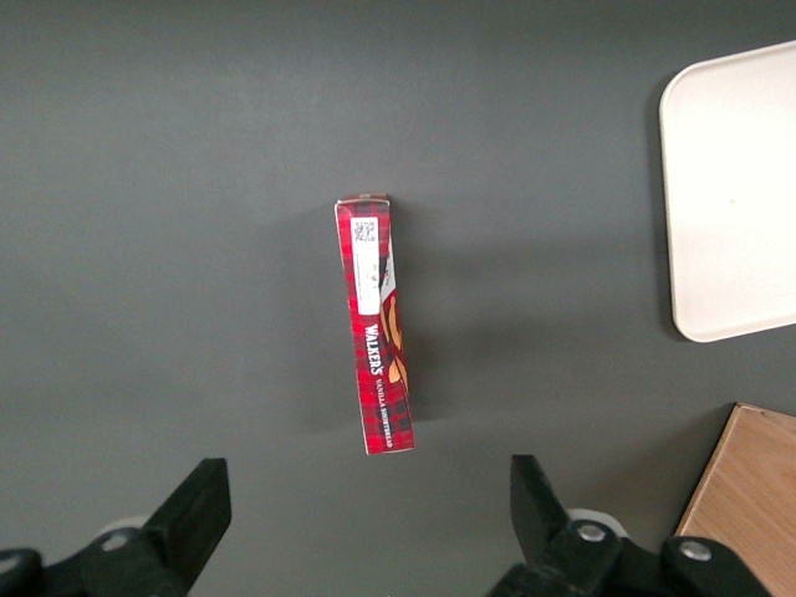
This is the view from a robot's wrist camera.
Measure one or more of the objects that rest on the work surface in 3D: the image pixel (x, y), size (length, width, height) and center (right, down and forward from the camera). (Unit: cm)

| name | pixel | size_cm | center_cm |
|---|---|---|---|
| red plaid cookie box | [363, 222] | [21.2, 4.0, 11.1] | [-1.8, 1.6, 42.5] |

